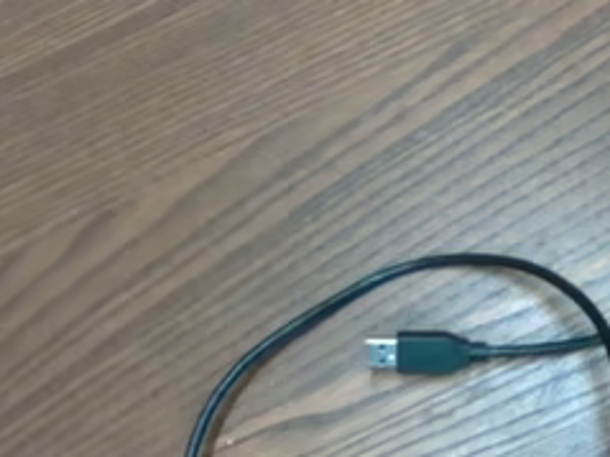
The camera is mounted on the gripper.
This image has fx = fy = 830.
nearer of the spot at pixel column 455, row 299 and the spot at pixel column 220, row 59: the spot at pixel column 455, row 299
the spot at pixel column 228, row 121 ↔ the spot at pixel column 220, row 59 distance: 33 millimetres
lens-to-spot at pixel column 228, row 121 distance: 398 millimetres
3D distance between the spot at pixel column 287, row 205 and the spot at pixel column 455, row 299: 87 millimetres
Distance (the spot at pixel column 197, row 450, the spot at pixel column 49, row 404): 71 millimetres
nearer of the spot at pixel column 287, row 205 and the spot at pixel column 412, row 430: the spot at pixel column 412, row 430
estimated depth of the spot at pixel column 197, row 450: 348 millimetres
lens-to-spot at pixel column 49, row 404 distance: 374 millimetres
